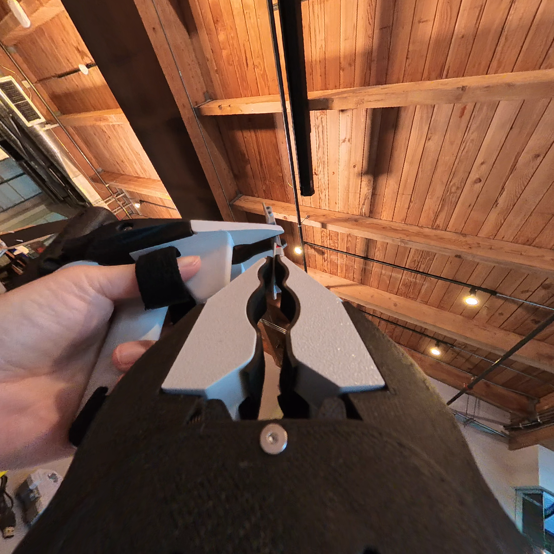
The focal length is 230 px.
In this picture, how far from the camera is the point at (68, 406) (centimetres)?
Approximately 11.1 centimetres.
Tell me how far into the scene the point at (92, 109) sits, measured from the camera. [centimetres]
439.1 centimetres, roughly.
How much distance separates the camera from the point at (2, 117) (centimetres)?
About 461.3 centimetres.
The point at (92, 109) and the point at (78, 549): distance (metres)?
Around 6.417 metres.
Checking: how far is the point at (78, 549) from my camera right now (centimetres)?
Somewhere near 3.7 centimetres.
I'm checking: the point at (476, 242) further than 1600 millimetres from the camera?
Yes
